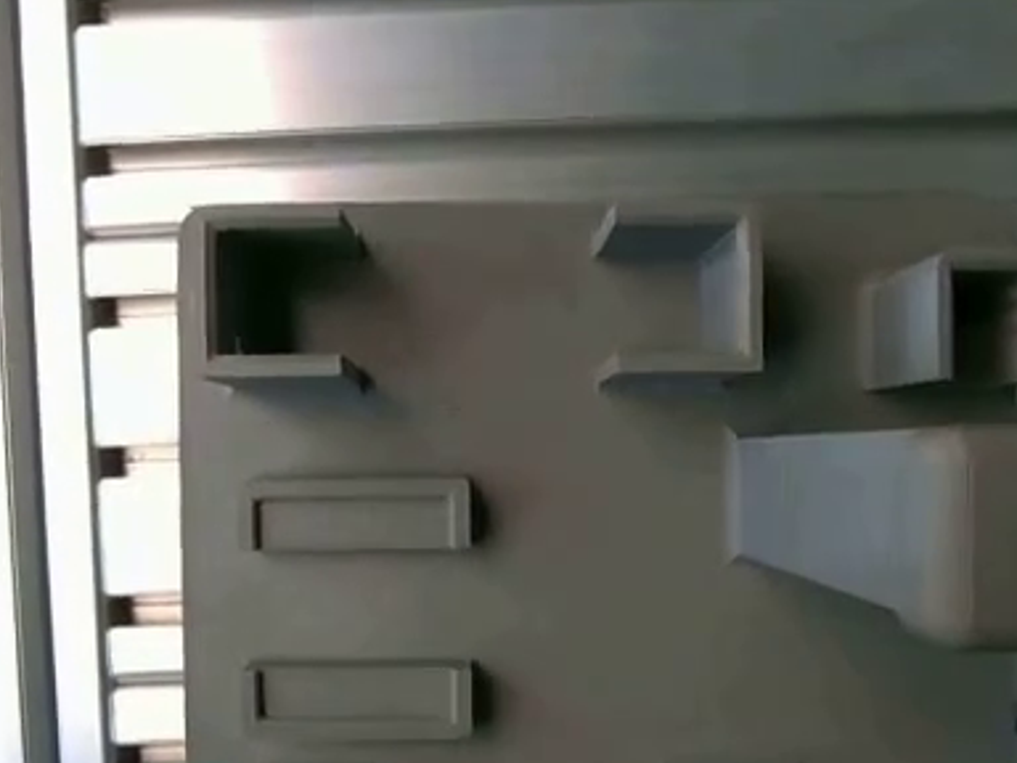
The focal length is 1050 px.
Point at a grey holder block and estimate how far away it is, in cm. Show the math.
Pixel: (997, 536)
Endpoints: (938, 430), (938, 639)
Size in the image = 639 − 430 = 209 px
Actual size ≈ 2.7 cm
Depth = focal length × actual size ÷ size in the image = 1050 × 2.7 ÷ 209 = 13.6 cm
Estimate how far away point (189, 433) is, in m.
0.272
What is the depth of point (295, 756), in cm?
27.2
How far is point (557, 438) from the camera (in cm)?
27.1
